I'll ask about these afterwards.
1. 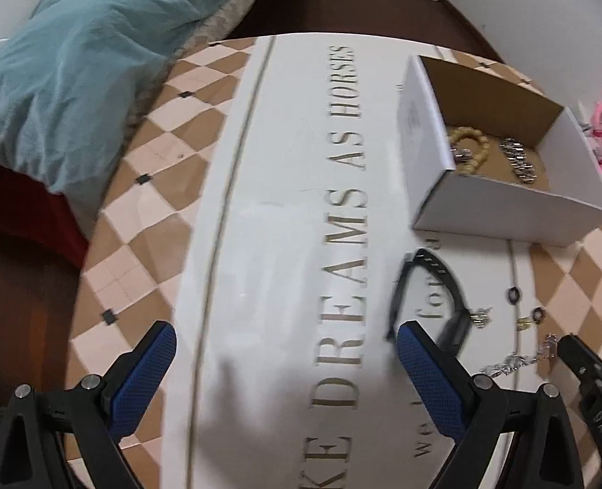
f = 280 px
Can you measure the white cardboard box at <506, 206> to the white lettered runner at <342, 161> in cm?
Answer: 12.7 centimetres
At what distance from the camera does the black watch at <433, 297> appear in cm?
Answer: 16.9 centimetres
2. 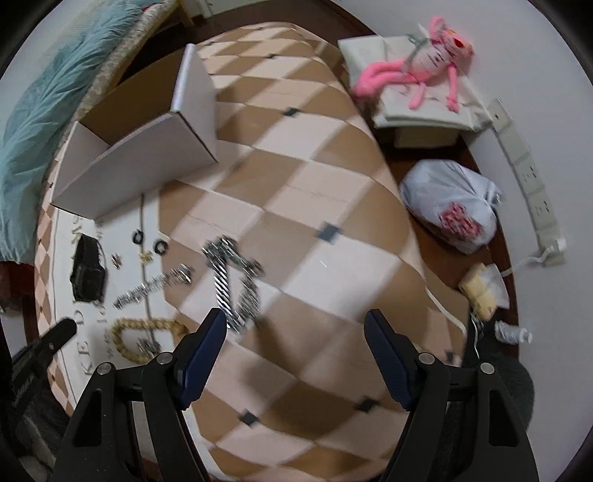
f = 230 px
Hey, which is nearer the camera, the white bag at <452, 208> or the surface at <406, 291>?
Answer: The surface at <406, 291>
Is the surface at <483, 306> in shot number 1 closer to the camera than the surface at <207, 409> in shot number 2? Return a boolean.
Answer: False
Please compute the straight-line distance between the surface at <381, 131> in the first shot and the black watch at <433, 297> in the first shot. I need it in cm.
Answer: 14.4 centimetres
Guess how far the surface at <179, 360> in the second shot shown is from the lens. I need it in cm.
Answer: 6.9 centimetres
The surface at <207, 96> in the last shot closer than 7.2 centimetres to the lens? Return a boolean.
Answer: False
